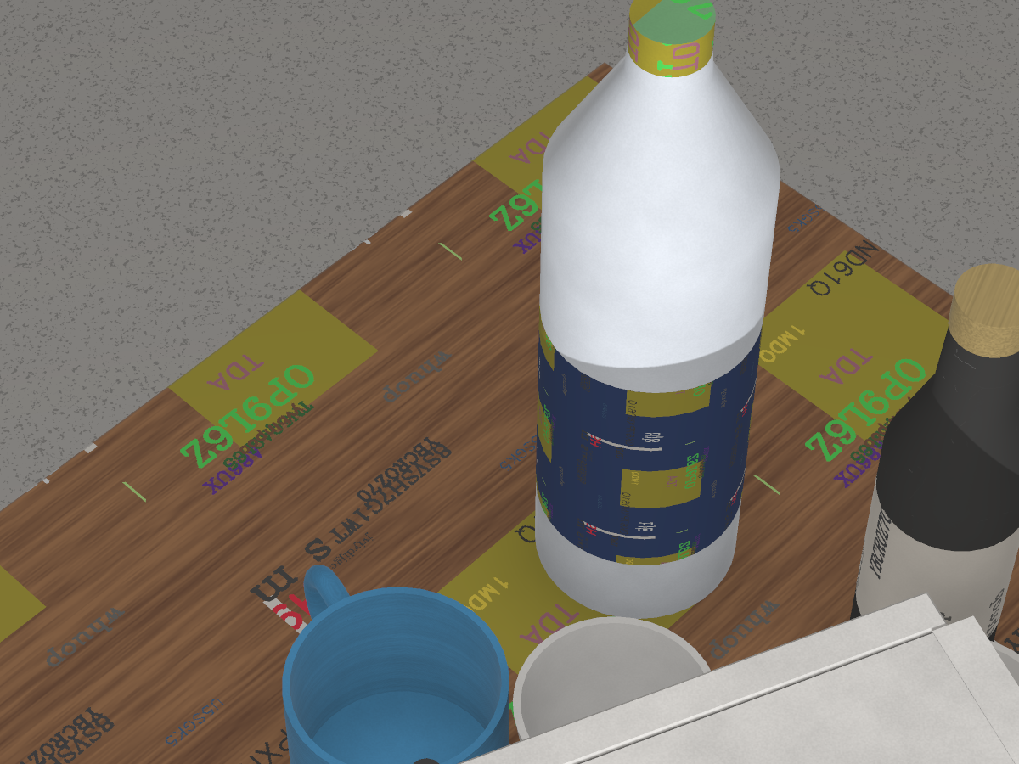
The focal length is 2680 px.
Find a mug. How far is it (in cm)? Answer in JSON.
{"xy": [392, 678], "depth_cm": 111.0}
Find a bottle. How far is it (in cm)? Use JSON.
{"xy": [650, 321], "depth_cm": 99.2}
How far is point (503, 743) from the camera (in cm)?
104.6
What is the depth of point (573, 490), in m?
1.09
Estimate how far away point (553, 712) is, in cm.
106.1
